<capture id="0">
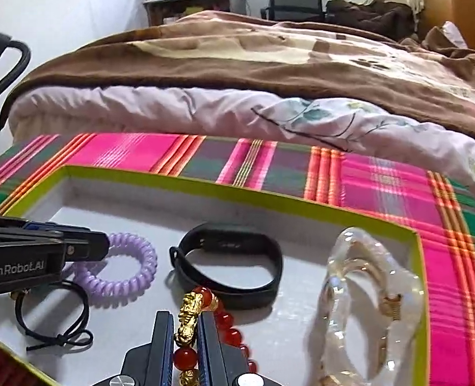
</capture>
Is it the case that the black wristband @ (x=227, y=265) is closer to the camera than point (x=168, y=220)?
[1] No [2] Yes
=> [2]
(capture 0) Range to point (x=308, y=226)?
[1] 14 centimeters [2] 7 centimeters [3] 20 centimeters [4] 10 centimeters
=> [3]
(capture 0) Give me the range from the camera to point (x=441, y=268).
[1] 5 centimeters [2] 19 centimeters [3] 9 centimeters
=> [2]
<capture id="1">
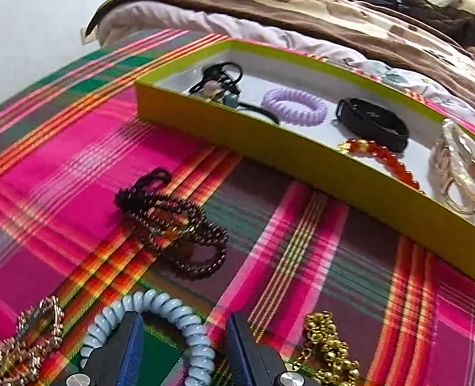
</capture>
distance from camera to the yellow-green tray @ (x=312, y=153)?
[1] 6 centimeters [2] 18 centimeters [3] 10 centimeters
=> [2]
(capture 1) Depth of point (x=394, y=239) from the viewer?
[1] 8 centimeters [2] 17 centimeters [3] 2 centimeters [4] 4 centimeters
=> [2]
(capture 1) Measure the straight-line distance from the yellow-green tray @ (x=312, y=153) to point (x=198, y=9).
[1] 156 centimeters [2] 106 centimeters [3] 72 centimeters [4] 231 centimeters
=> [3]
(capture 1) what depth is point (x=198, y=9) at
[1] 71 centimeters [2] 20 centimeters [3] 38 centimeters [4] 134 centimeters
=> [1]
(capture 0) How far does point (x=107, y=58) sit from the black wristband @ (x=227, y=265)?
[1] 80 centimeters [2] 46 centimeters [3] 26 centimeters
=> [1]
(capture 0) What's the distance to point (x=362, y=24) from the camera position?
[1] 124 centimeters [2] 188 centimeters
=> [2]
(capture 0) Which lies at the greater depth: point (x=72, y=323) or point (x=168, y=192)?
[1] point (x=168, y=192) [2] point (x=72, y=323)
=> [1]
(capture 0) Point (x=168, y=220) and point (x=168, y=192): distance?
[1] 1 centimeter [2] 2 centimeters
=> [2]
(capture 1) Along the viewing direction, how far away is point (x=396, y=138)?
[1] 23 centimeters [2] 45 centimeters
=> [1]
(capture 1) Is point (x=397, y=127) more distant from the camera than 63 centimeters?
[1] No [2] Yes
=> [1]
